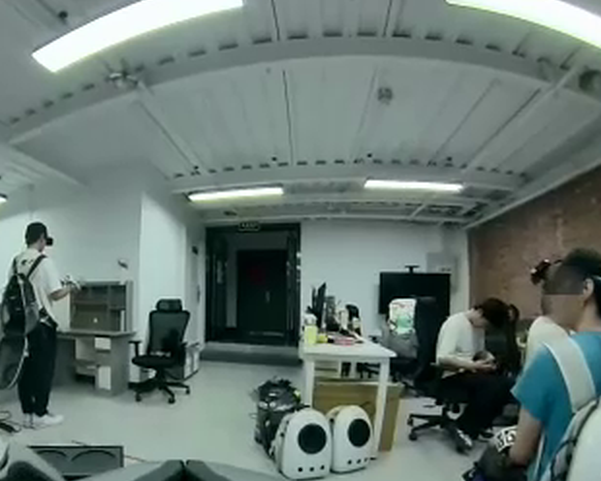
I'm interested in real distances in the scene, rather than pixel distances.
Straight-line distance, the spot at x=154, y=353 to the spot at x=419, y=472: 2.86 m.
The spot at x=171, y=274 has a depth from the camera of 3.78 m.
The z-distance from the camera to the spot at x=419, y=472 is 1.63 m.
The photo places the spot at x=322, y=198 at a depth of 4.67 m.
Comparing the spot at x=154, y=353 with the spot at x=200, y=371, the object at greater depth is the spot at x=200, y=371.
